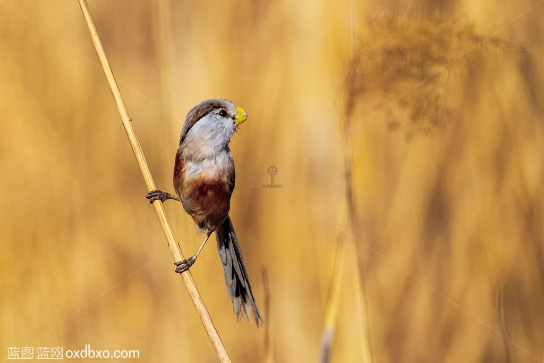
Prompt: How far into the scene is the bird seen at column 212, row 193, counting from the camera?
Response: Approximately 54.4 cm.

